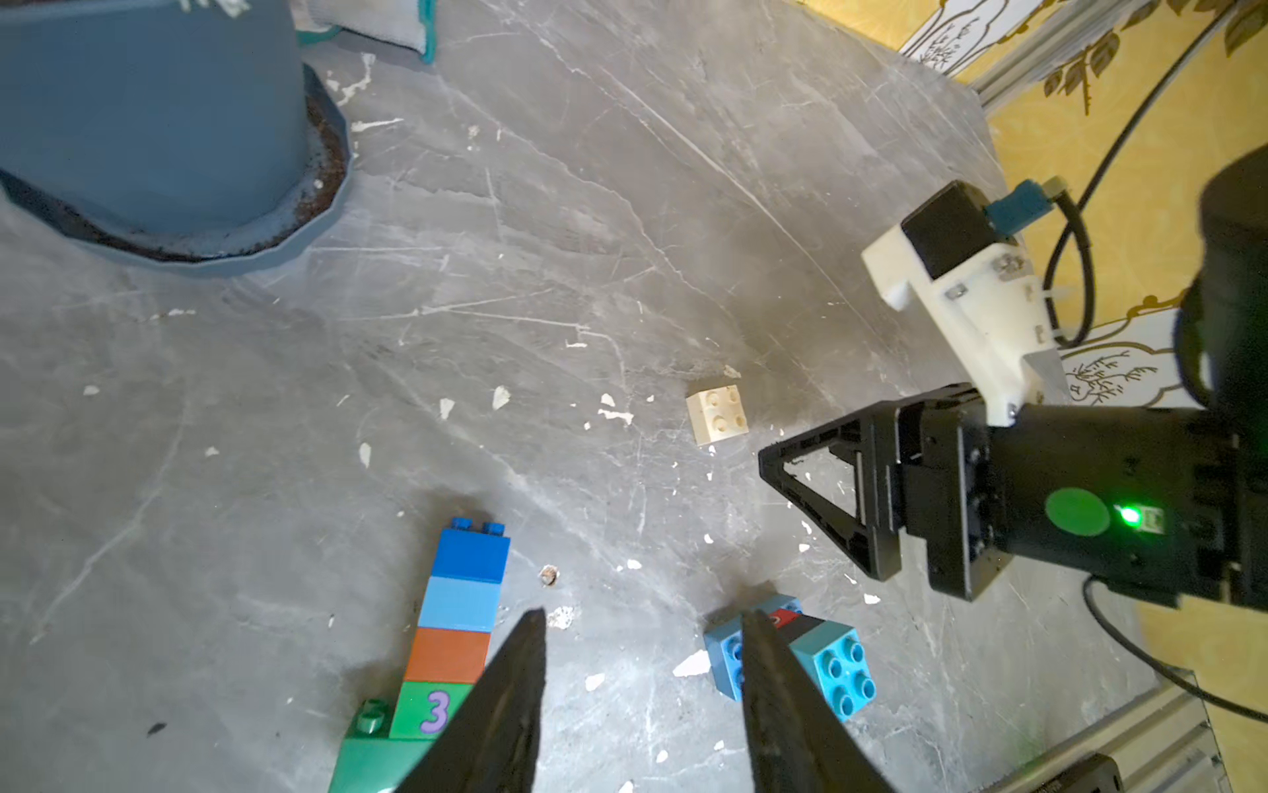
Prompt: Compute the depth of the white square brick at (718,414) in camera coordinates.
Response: 290mm

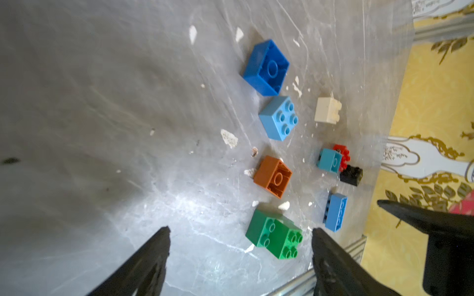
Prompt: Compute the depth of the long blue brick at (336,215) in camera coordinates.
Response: 312mm

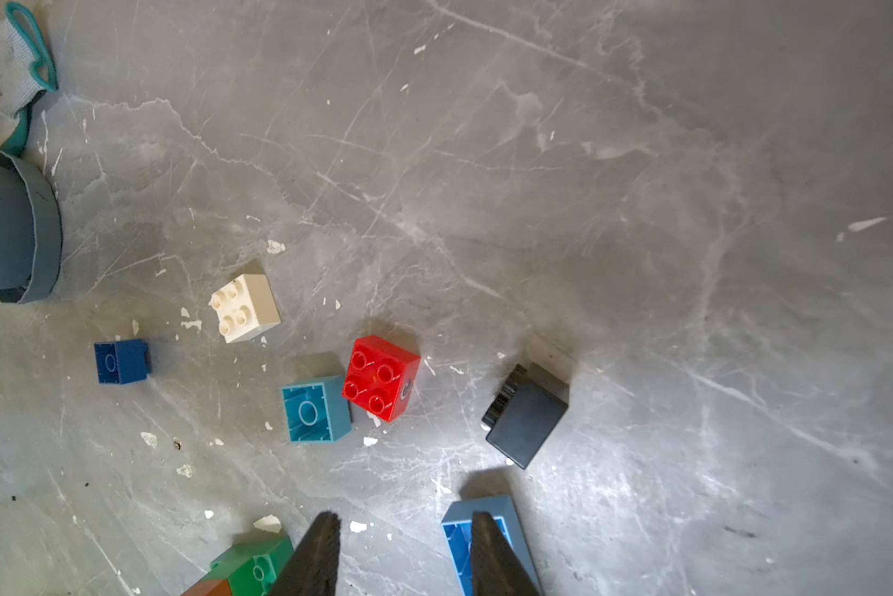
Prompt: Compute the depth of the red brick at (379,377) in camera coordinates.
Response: 185mm

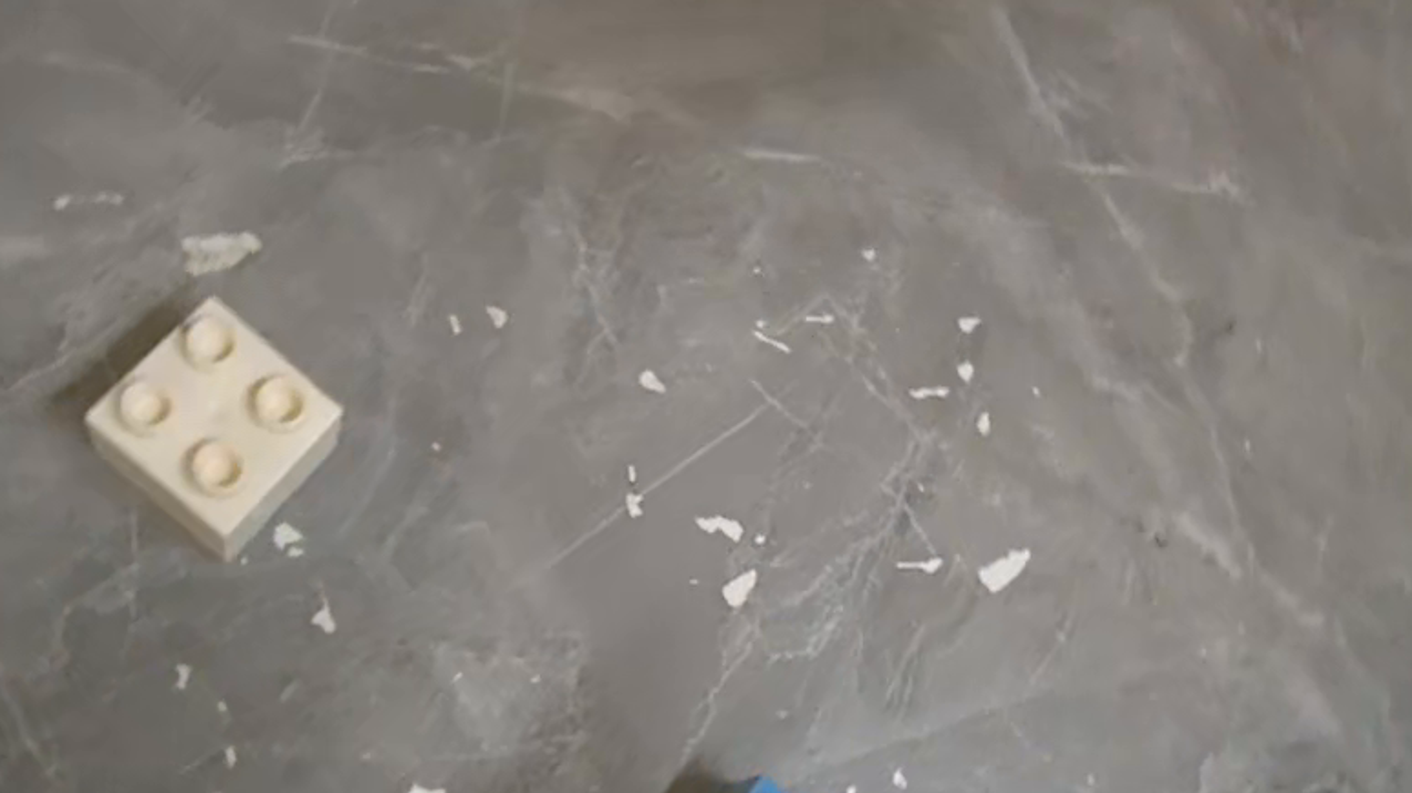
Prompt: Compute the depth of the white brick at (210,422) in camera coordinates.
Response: 221mm

